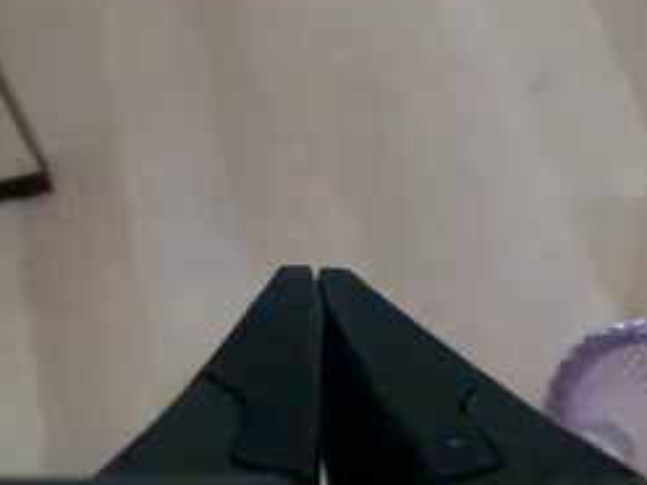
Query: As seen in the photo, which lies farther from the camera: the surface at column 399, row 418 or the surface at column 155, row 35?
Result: The surface at column 155, row 35
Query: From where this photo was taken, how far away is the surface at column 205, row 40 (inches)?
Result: 15.3 inches
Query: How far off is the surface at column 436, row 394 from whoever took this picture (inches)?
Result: 2.9 inches
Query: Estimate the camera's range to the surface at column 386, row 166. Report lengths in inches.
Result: 14.8 inches
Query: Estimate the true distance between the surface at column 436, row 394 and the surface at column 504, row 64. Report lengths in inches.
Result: 13.7 inches
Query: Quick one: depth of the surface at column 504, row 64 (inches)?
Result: 15.7 inches
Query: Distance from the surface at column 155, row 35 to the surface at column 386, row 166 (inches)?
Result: 4.9 inches
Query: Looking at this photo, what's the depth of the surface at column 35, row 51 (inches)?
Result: 14.9 inches
